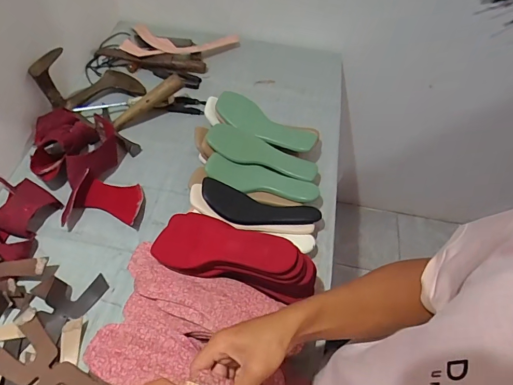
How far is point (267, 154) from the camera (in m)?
0.744
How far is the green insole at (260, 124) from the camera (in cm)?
79.6
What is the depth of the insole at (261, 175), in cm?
74.3
